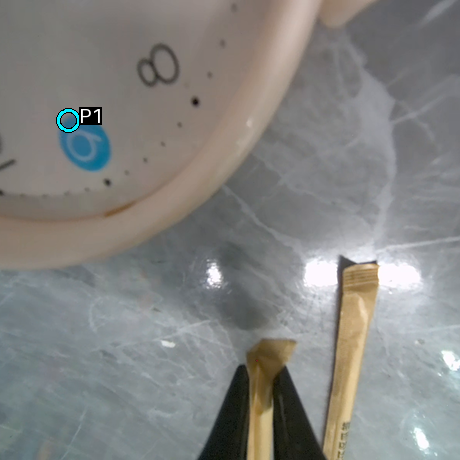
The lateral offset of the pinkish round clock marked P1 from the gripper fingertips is 4.0 centimetres to the left.
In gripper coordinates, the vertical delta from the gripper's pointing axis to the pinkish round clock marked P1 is 8.3 centimetres up.
